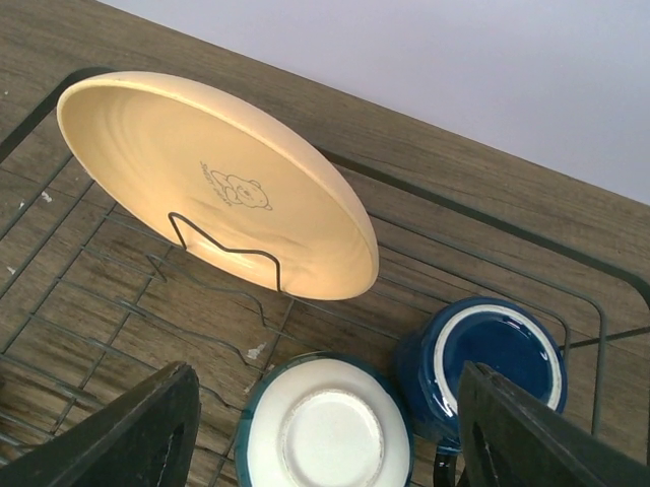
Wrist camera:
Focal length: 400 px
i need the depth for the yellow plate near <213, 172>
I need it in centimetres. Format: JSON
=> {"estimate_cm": 24.7}
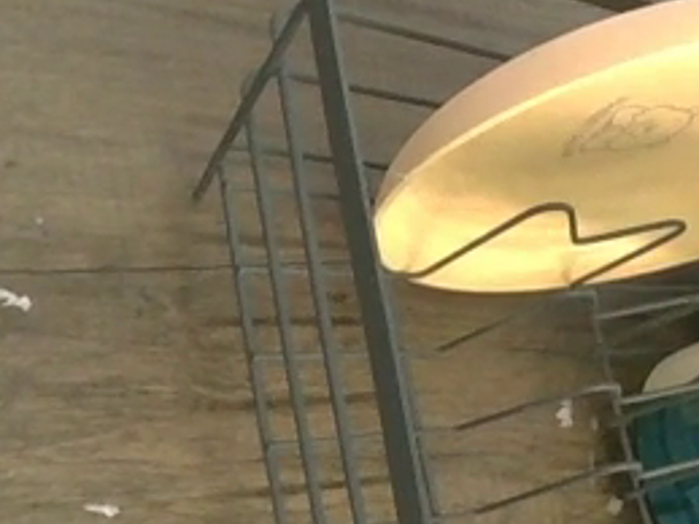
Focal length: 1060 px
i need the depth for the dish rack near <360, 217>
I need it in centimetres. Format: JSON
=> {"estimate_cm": 26.7}
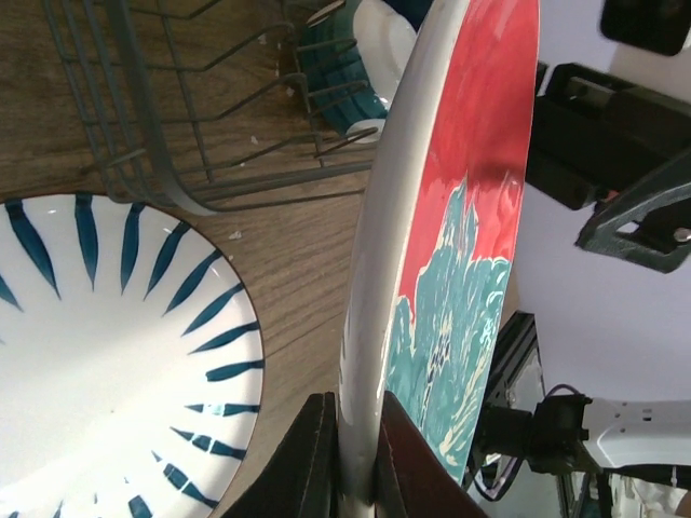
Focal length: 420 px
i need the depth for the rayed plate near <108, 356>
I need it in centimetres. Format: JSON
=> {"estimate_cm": 22.3}
